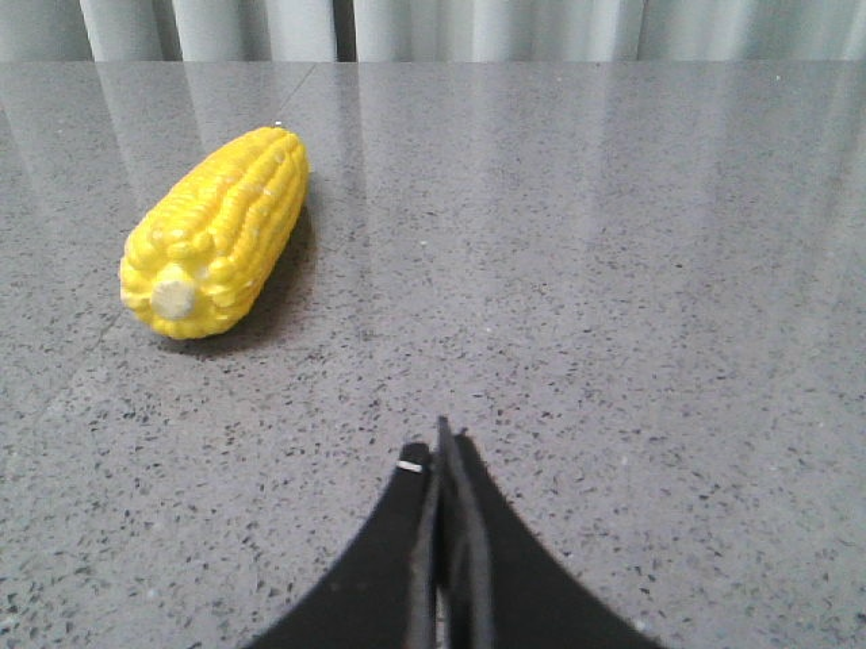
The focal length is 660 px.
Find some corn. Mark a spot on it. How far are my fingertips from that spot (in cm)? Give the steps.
Where the fingertips would meet: pixel (445, 491), depth: about 11.7 cm
Corn: pixel (218, 230), depth: about 23.4 cm
Forward = object depth - fingertip depth = 23.4 - 11.7 = 11.7 cm
Right of the fingertips: about -7.7 cm
Down from the fingertips: about -5.9 cm
Straight-line distance = sqrt(forward^2 + right^2 + down^2) = sqrt(11.7^2 + (-7.7)^2 + (-5.9)^2) = 15.2 cm
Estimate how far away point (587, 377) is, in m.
0.23
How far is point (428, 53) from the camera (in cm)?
67.5
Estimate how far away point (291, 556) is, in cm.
17.3
